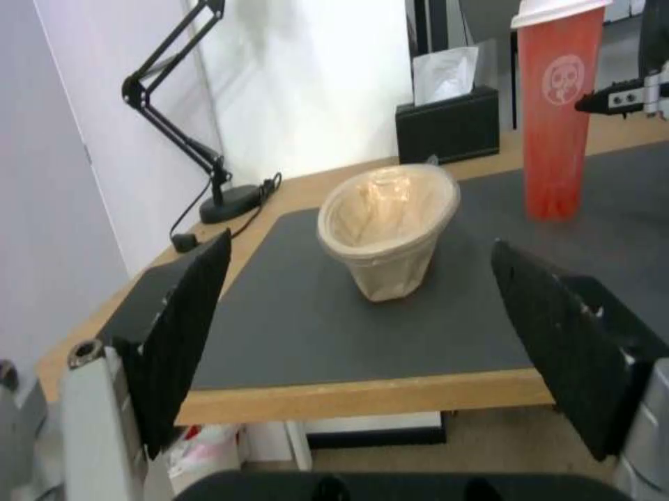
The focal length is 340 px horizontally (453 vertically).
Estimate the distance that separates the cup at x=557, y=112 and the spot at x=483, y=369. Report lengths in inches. 9.4 inches
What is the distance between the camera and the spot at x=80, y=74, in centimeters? 88.4 centimeters
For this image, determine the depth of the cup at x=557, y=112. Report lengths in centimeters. 35.4 centimeters
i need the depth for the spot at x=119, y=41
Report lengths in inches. 33.4 inches
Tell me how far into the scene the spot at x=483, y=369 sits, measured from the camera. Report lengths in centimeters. 25.2 centimeters
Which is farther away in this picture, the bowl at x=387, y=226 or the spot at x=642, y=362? the bowl at x=387, y=226
